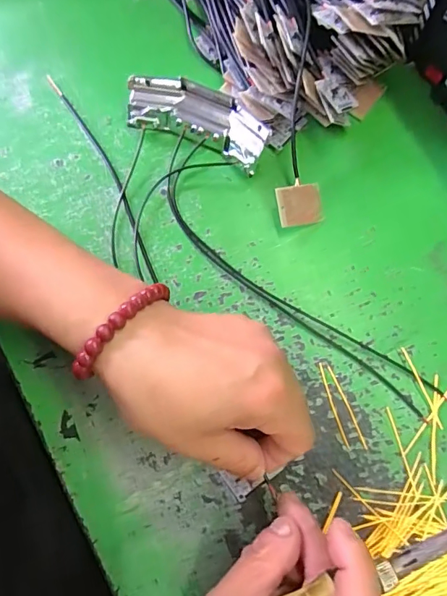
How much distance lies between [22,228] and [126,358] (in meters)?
0.093

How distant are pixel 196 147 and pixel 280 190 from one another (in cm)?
6.8

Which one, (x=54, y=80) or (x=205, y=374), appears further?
(x=54, y=80)

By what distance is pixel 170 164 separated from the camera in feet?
1.038

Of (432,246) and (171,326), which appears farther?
(432,246)

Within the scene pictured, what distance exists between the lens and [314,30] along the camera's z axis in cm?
30.0

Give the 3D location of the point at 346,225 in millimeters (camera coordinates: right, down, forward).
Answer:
(83, -49, 307)

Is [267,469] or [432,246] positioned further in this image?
[432,246]

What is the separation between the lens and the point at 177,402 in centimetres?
20.8

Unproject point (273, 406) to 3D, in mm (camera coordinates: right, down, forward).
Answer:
(23, 50, 212)

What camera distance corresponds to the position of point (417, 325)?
289 millimetres

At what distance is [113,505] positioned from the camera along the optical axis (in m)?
0.272

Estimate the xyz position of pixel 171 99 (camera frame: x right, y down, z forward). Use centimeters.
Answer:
(-3.5, -13.4, 30.7)

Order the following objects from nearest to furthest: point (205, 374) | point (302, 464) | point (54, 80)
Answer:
1. point (205, 374)
2. point (302, 464)
3. point (54, 80)

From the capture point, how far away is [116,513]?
0.271m

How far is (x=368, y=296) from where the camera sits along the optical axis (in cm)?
29.4

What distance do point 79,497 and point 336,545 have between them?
6.23 inches

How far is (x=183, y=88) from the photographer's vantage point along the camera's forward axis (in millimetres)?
305

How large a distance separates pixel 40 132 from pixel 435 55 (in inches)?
10.62

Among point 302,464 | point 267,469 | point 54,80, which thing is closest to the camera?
point 267,469

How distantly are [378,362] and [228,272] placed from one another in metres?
0.110

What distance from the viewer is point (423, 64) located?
30.4 cm

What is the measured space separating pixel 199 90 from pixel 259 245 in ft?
0.368
